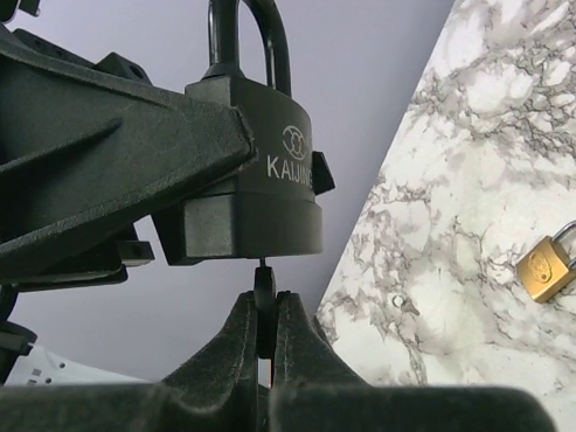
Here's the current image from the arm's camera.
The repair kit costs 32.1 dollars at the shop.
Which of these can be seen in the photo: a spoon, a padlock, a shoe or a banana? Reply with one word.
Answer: Padlock
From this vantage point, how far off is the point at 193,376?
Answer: 80 mm.
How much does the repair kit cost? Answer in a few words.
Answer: 32.1 dollars
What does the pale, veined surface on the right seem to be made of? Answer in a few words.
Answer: Marble, or something marble-patterned
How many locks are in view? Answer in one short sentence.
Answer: There are two locks in view.
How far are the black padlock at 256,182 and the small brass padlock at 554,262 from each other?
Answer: 251 mm.
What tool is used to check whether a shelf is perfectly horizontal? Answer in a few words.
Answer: A spirit level
